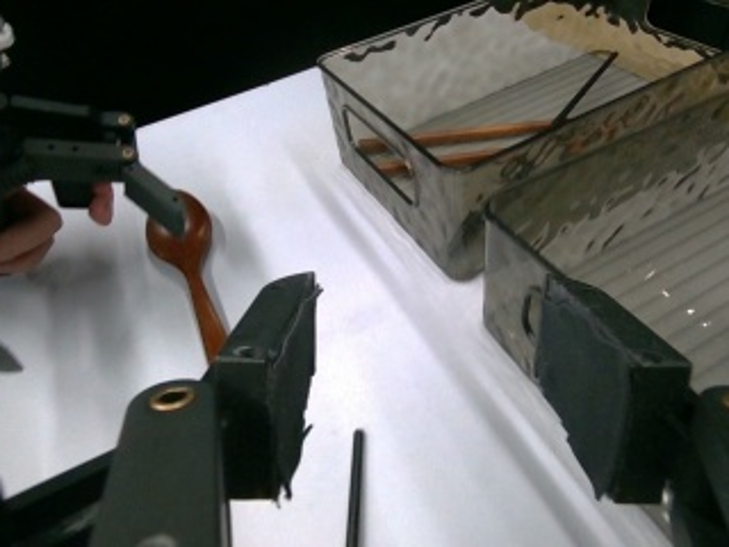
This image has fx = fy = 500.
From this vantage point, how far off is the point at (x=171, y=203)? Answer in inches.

10 in

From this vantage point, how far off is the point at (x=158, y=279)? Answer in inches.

12 in

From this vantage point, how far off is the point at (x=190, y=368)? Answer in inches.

10 in

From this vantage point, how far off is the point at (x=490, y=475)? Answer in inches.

8 in

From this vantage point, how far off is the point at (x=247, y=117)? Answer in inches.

17 in

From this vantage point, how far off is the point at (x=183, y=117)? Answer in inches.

18 in

